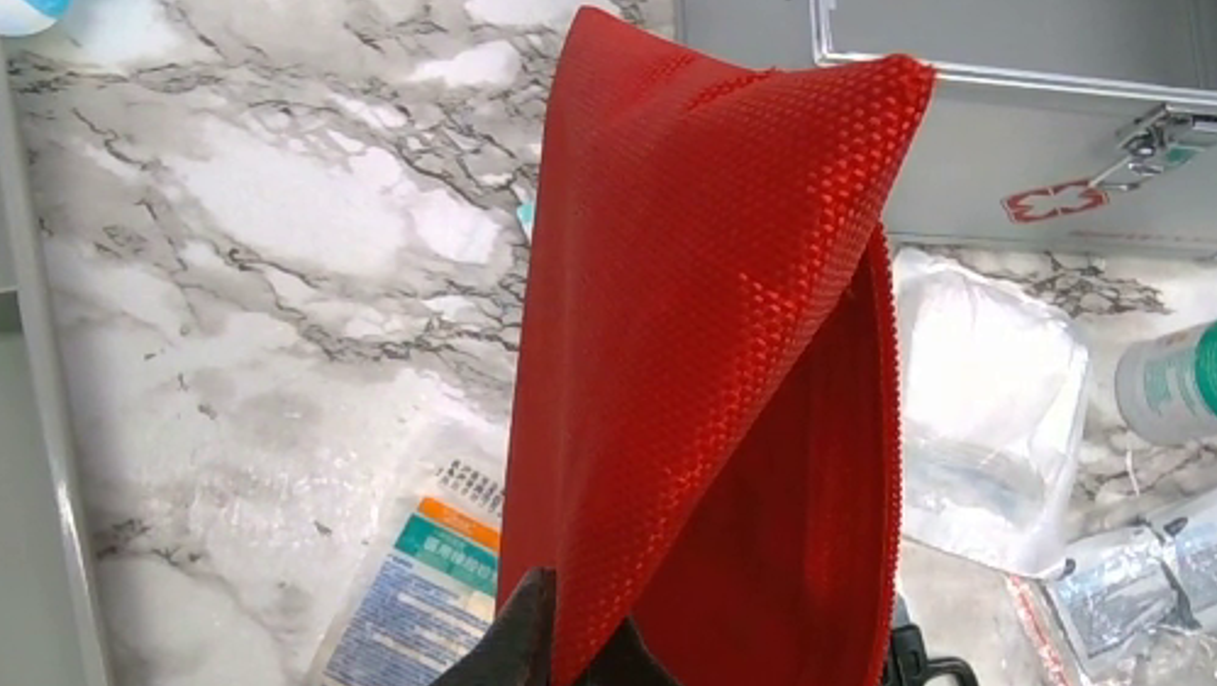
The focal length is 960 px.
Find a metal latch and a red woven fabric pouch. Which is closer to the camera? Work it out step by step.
Metal latch: pixel (1164, 140), depth ≈ 28.5 cm
Red woven fabric pouch: pixel (715, 191), depth ≈ 10.4 cm
Comparison: 10.4 < 28.5
Closer to the camera: red woven fabric pouch
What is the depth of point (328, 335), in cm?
32.8
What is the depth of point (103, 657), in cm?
27.1
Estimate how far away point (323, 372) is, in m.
0.33
